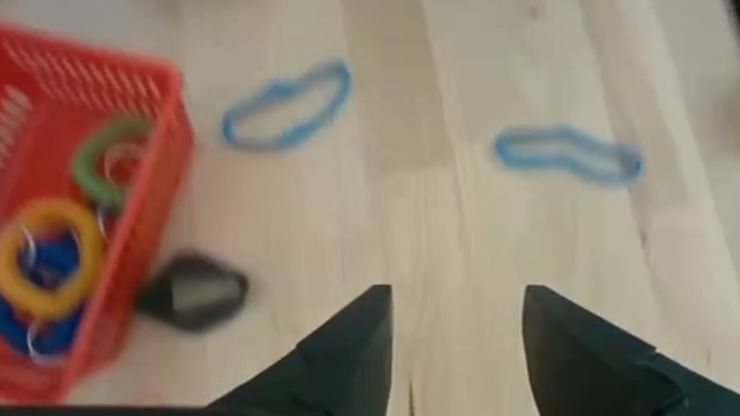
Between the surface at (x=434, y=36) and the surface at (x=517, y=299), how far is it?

around 15.7 cm

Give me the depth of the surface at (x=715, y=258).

around 25.9 cm

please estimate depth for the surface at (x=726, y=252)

around 26.0 cm

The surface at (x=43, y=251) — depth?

around 23.8 cm

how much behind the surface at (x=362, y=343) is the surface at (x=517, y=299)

around 18.2 cm

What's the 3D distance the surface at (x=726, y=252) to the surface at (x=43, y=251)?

around 34.2 cm

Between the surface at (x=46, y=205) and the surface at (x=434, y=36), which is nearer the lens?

the surface at (x=46, y=205)

